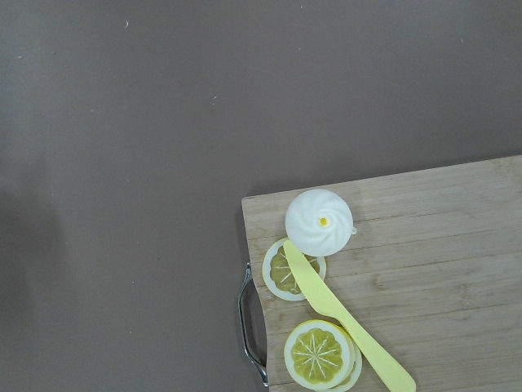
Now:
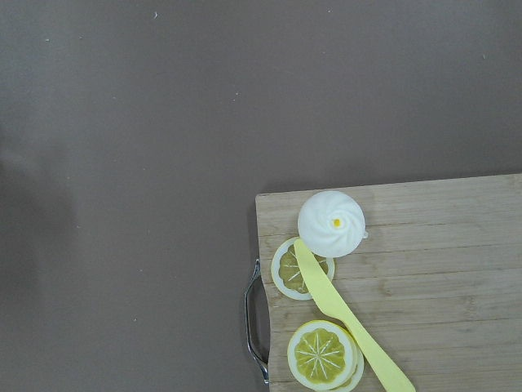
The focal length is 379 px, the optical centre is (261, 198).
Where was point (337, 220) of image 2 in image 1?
[323, 219]
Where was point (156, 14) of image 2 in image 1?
[127, 22]
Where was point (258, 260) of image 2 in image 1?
[248, 263]
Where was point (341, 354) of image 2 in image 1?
[338, 353]
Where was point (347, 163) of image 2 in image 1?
[332, 159]
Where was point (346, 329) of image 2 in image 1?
[341, 327]
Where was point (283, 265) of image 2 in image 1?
[274, 266]
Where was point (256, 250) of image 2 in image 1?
[246, 254]
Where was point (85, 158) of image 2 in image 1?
[67, 173]
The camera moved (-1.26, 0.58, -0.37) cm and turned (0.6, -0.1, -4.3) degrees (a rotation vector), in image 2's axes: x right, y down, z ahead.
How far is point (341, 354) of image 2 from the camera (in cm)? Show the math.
Same point in image 1: (338, 353)
Lens distortion: small
With the camera's turn undone = (338, 353) rotated by (-0.6, 0.1, 4.3) degrees = (327, 363)
Shift in x = 327 - 341 = -14 px
Pixels from centre = 327 - 261 = 66 px
Depth = (focal length * move right - pixels from centre * move ahead) / shift = (379 * (-1.26) - 66 * (-0.37)) / (-14) = (-477.54 - (-24.42)) / (-14) = -453.12 / (-14) = 32.4 cm
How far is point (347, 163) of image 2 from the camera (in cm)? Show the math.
Same point in image 1: (332, 159)
Lens distortion: small
With the camera's turn undone = (332, 159) rotated by (-0.6, 0.1, 4.3) degrees = (335, 168)
Shift in x = 335 - 347 = -12 px
Pixels from centre = 335 - 261 = 74 px
Depth = (focal length * move right - pixels from centre * move ahead) / shift = (379 * (-1.26) - 74 * (-0.37)) / (-12) = (-477.54 - (-27.38)) / (-12) = -450.16 / (-12) = 37.5 cm
